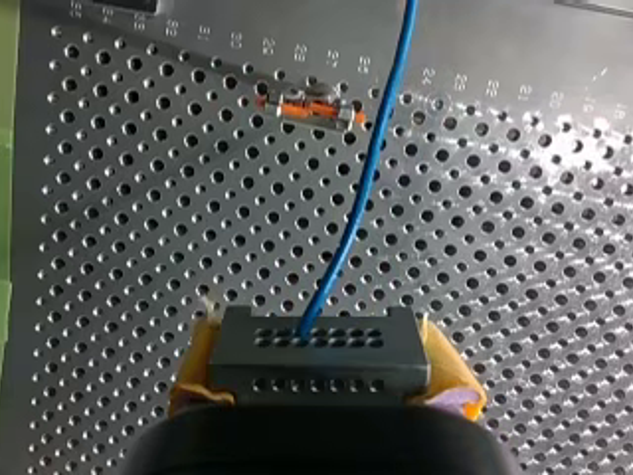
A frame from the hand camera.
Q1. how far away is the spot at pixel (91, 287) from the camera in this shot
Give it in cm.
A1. 41cm

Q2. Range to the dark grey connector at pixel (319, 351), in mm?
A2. 114mm

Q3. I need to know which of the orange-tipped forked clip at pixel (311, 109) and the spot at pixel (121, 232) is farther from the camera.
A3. the spot at pixel (121, 232)

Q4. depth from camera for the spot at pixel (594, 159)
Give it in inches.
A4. 15in

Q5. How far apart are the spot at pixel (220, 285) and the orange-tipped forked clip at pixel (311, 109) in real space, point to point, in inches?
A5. 8in

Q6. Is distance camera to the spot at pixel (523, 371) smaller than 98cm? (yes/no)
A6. yes

